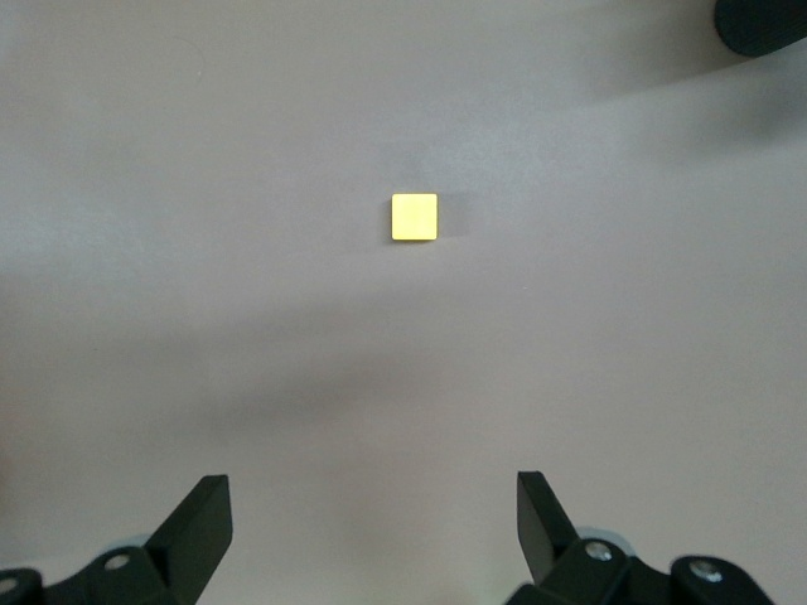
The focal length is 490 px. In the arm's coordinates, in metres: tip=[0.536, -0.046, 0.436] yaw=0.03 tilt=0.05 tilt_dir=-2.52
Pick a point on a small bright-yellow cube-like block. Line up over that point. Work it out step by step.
Small bright-yellow cube-like block: at (412, 208)
Spot straight below the gripper: (410, 301)
Gap right in the image ≈ 0.006 m
Gap up in the image ≈ 0.109 m
Image right, in the arm's axes = (cos(yaw), sin(yaw)) = (cos(0.03), sin(0.03)) = (1.000, 0.030)
Image up, in the arm's axes = (-sin(yaw), cos(yaw)) = (-0.030, 1.000)
Move = gap right * image right + gap up * image up = 0.006 * (1.000, 0.030) + 0.109 * (-0.030, 1.000) = (0.003, 0.109) m
Goal = tip + move = (0.536, -0.046) + (0.003, 0.109) = (0.539, 0.063) m
Length of the move = sqrt(0.003^2 + 0.109^2) = 0.109 m
Lined up before moving (within 0.02 m)? 0.109 >= 0.02, so no
